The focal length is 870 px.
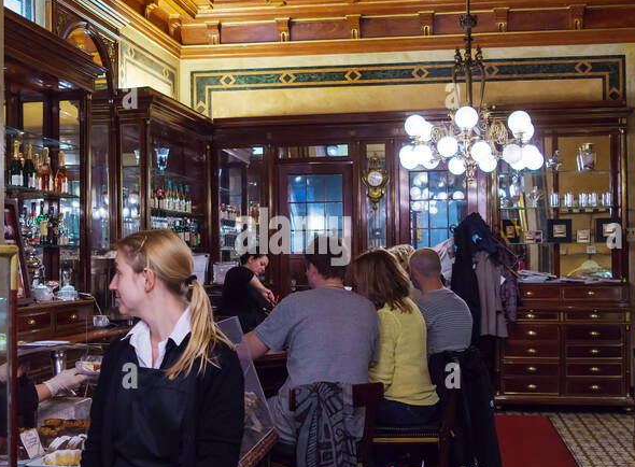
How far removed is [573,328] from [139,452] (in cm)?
760

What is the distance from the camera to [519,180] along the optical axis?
10.0m

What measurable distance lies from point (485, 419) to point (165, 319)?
287cm

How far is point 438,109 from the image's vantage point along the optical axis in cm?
1033

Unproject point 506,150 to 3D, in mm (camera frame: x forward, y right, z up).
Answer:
(8379, 1791, 782)

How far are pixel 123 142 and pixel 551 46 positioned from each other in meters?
5.35

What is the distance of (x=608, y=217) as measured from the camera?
9.86 m

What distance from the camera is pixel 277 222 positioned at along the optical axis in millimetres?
10363

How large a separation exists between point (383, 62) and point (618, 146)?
2.91 meters

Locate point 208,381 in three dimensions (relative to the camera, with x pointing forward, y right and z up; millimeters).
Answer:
(2410, -307, -417)

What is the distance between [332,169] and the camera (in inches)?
408

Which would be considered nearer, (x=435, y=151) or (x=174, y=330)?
(x=174, y=330)

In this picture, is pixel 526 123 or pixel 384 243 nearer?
pixel 526 123

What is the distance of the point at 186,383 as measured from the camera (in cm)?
239

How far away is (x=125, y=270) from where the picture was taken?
251 cm

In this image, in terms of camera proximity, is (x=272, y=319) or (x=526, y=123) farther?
(x=526, y=123)

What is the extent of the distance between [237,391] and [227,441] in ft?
0.48

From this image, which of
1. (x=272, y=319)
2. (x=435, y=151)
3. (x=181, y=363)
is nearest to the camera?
(x=181, y=363)

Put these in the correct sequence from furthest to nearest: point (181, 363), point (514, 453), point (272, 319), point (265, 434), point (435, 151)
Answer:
point (435, 151) → point (514, 453) → point (272, 319) → point (265, 434) → point (181, 363)

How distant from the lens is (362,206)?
10.3m

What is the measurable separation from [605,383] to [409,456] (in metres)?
5.06

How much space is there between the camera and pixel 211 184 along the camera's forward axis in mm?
10361

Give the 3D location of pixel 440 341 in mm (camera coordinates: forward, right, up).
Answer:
(4985, 707, -626)
